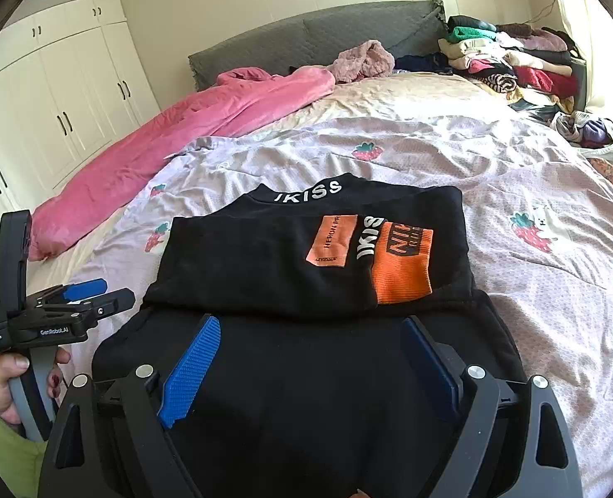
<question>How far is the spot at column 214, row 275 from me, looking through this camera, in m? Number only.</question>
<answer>0.26</answer>
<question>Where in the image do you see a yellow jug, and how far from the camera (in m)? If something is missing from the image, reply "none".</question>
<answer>none</answer>
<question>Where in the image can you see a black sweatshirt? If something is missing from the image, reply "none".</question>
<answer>column 296, row 344</answer>
